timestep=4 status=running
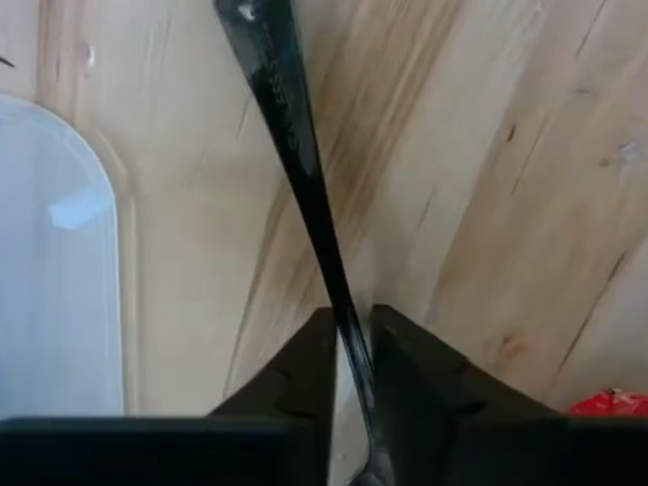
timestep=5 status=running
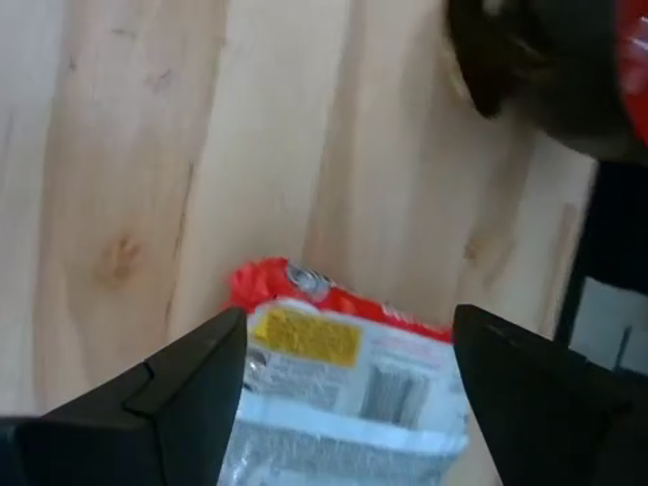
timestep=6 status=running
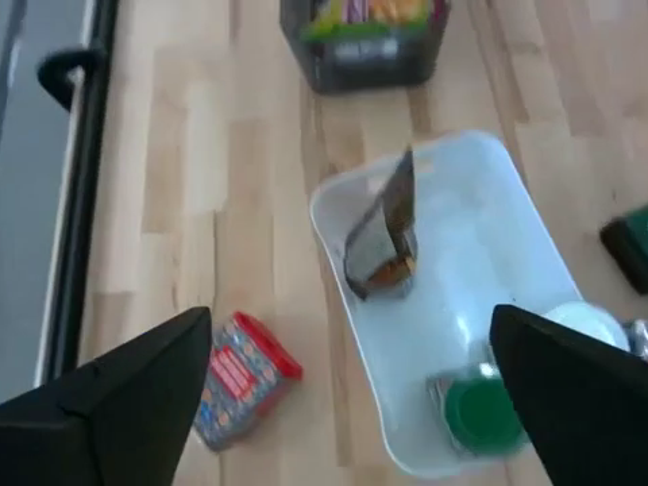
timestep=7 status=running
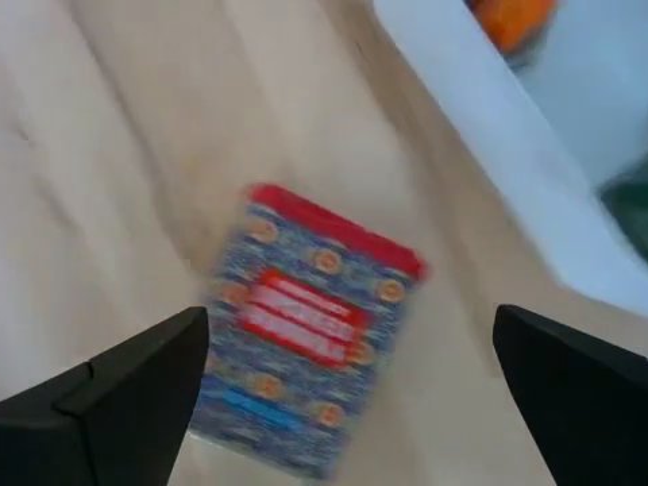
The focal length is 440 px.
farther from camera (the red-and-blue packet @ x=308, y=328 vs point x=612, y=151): Point x=612, y=151.
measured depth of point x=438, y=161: 0.189 m.
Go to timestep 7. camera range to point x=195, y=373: 0.096 m.
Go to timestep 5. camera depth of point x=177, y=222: 0.137 m.
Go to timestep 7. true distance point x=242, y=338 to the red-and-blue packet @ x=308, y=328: 0.021 m.
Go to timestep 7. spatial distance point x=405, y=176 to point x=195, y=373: 0.125 m.
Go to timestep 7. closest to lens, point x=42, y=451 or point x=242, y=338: Point x=42, y=451.
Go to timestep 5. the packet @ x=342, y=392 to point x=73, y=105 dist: 0.116 m.
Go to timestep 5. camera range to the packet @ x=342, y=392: 0.141 m.
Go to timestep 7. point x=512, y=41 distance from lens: 0.152 m.
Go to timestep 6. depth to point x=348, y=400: 0.337 m.
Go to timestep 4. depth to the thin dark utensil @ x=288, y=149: 0.090 m.
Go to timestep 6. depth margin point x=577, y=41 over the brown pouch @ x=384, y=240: 0.094 m.
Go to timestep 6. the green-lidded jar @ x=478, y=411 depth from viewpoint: 0.220 m.
